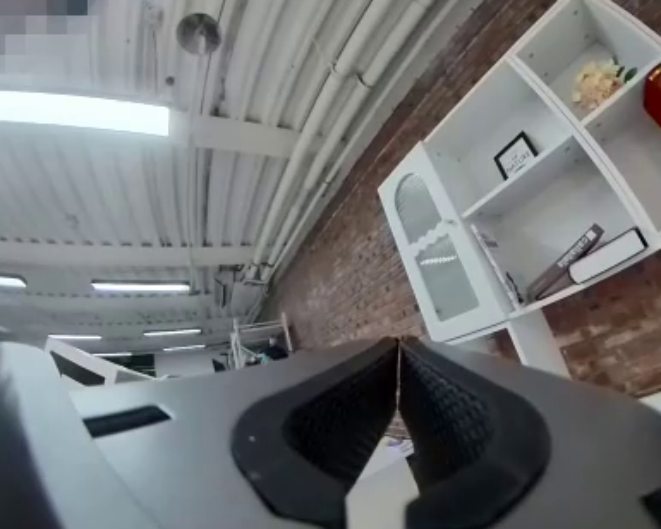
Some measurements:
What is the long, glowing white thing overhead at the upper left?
It is a ceiling light fixture that is switched on.

Compute the norm of the vector from pixel x=306, y=210 to the dark books at x=586, y=260. Give it in mm.
2055 mm.

Is the distance from the camera to pixel x=430, y=263 smaller than the distance from the camera to pixel x=303, y=318? Reply YES or NO.
YES.

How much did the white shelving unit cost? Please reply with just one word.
Unknown

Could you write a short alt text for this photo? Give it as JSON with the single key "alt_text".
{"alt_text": "Tilted view past a dark gripper toward a white shelf unit against a brick wall, under a white industrial ceiling with pipes and lights."}

depth of the dark books at x=586, y=260
Give it in mm.
372 mm.

Is pixel x=265, y=9 farther from the camera than pixel x=306, y=210, or is it the other way around?
Pixel x=306, y=210.

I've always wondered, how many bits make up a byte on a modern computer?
Eight bits

